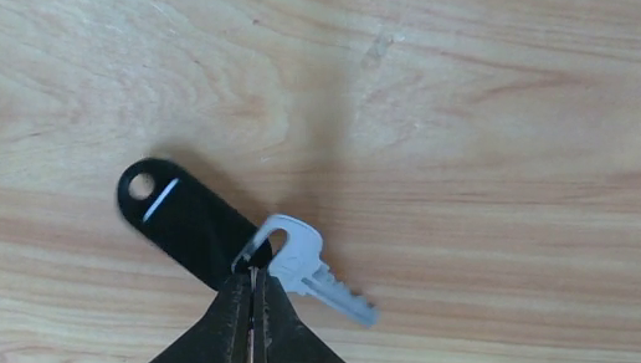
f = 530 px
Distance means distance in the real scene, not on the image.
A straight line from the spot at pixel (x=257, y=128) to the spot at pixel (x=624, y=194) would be 10.3 centimetres long.
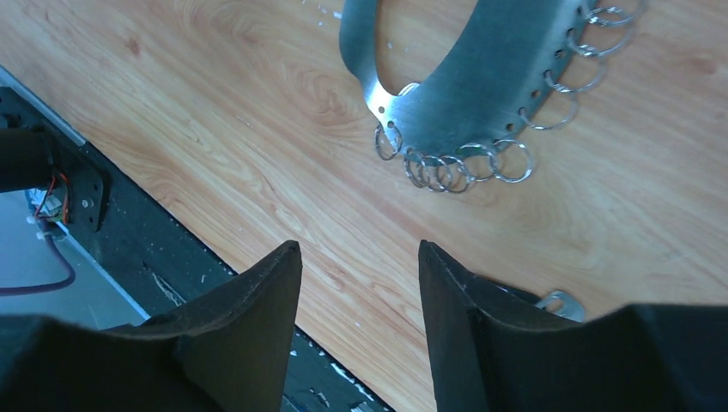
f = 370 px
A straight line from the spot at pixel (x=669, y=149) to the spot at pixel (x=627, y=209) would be 3.1 centimetres long.
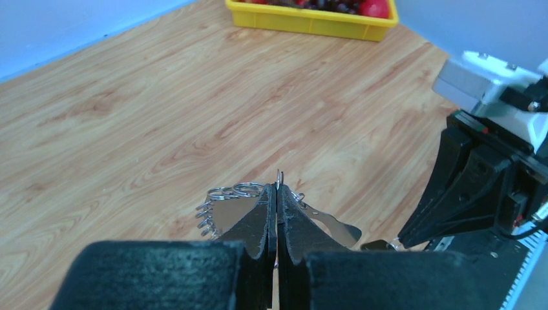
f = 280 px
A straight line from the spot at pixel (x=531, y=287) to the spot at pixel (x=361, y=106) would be 38.6 centimetres long.
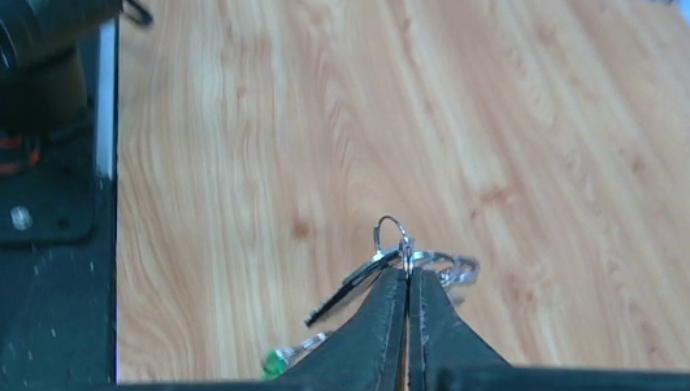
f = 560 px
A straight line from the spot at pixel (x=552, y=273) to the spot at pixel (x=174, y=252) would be 27.8 centimetres long.
